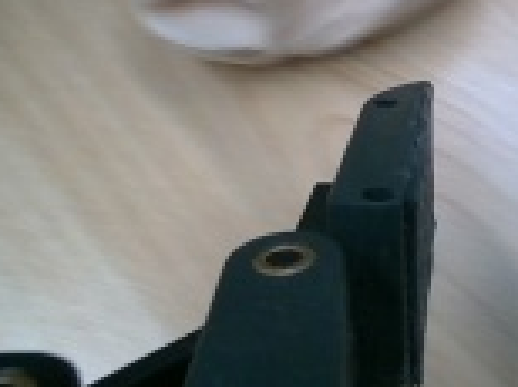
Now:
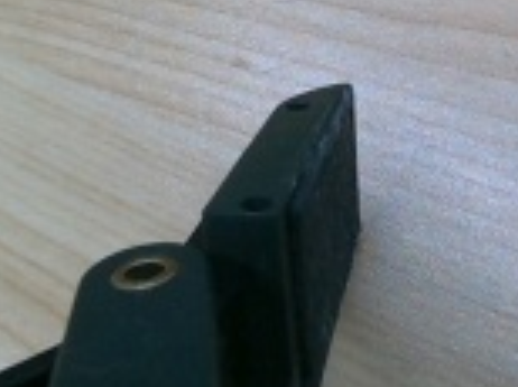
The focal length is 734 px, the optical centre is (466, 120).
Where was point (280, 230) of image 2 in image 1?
on the gripper
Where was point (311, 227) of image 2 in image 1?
on the gripper
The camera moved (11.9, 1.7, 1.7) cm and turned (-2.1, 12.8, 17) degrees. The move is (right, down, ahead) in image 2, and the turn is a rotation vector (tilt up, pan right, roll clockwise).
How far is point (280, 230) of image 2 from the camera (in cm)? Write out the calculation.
In image 1: it moves with the camera, so can't triangulate
Depth by eye ≈ 6.4 cm
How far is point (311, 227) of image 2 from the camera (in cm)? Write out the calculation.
In image 1: it moves with the camera, so can't triangulate
Depth by eye ≈ 7.0 cm
